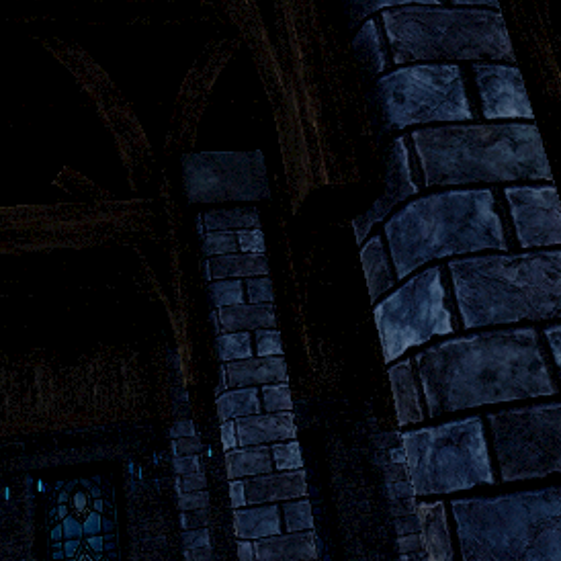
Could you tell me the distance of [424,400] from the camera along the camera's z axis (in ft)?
6.19

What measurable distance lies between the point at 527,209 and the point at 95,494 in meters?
8.39

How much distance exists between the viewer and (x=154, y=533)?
344 inches

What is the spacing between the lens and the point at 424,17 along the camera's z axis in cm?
206

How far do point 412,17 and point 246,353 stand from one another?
3071 mm

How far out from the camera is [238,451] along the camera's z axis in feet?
14.8

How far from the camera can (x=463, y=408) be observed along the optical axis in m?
1.72

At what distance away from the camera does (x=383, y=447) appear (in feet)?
31.9

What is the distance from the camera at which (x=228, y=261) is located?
4.94 meters

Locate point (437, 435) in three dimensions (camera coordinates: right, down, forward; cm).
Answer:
(43, 43, 184)

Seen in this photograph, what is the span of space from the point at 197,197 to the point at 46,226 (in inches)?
45.7

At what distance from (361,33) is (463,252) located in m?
0.79

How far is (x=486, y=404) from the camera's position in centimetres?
170

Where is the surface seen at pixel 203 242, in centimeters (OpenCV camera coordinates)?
(-60, -28, 499)

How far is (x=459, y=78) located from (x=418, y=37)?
0.18 m

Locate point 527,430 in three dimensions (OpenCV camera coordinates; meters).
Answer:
(0.61, 0.38, 1.68)

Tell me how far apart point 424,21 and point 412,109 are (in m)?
0.32

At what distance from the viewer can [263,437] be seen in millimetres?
4569
